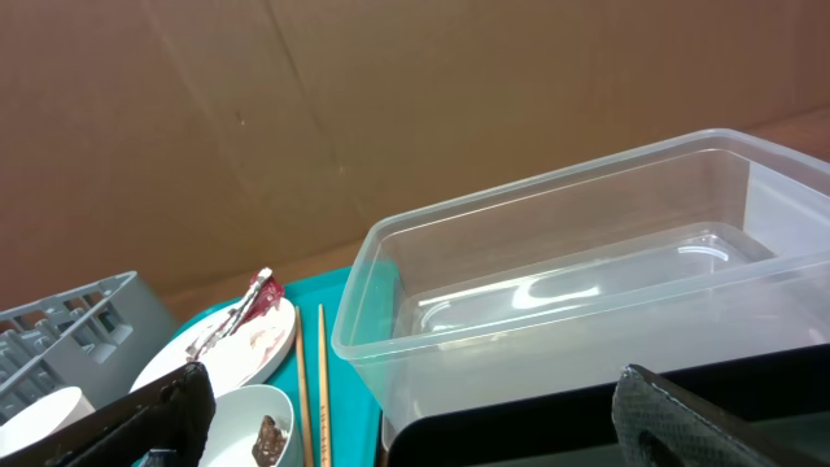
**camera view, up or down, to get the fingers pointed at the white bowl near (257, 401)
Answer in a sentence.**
The gripper, to aim squarely at the white bowl near (257, 401), must move in the image down.

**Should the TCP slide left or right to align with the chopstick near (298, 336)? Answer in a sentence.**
In this image, the chopstick near (298, 336) sits on the gripper's left.

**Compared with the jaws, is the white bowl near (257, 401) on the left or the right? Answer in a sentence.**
Aligning the TCP with the white bowl near (257, 401) requires a shift to the left.

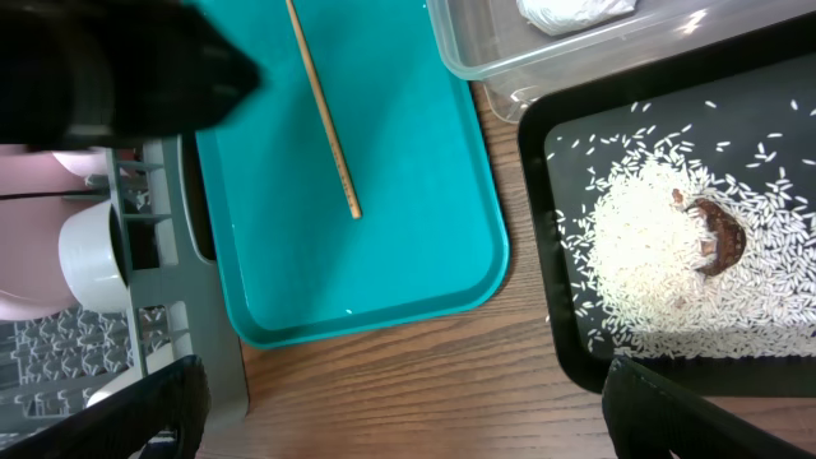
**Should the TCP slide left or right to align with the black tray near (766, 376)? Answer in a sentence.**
In this image, the black tray near (766, 376) sits on the gripper's right.

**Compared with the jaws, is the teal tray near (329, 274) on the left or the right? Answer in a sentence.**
Aligning the TCP with the teal tray near (329, 274) requires a shift to the left.

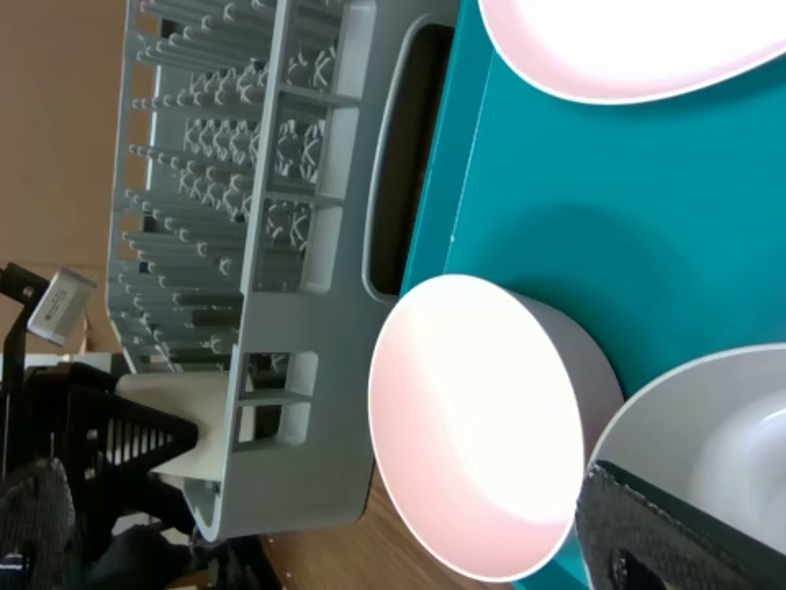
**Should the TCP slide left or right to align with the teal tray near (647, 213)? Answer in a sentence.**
In this image, the teal tray sits on the gripper's right.

